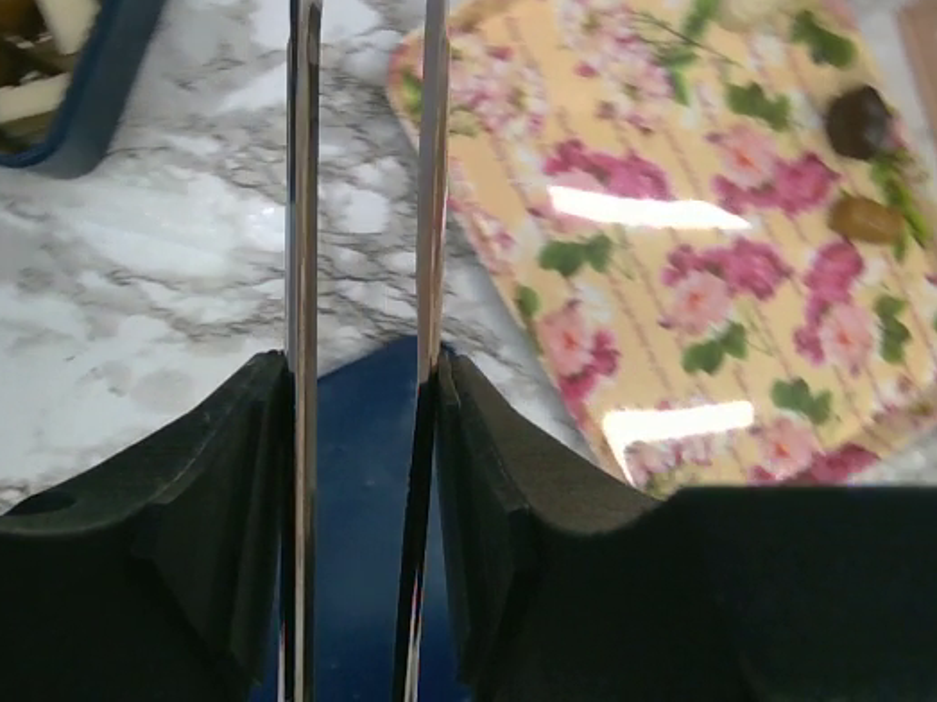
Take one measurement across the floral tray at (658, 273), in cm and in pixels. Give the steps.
Physical size ≈ 20.8 cm
Edge pixels: (512, 308), (895, 110)
Apparent size = √((895 − 512)² + (308 − 110)²) = 431 px
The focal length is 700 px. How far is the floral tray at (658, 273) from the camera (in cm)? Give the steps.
Depth = focal length × physical size ÷ apparent size = 700 × 20.8 ÷ 431 = 33.8 cm
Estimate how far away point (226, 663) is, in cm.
8.9
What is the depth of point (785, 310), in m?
0.352
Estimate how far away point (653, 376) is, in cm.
34.8
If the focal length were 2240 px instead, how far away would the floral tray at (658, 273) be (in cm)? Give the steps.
Depth = focal length × physical size ÷ apparent size = 2240 × 20.8 ÷ 431 = 108.1 cm
